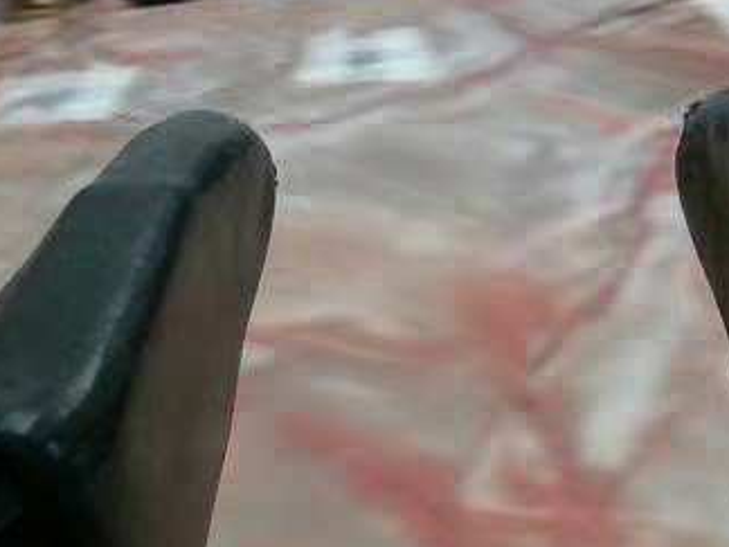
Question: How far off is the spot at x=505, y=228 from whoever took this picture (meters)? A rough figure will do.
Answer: 0.41m

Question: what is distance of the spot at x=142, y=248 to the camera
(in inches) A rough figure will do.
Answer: 3in

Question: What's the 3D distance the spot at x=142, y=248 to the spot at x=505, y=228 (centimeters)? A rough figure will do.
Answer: 35cm

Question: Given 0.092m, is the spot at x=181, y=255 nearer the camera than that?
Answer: Yes

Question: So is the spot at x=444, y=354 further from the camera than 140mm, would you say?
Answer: Yes

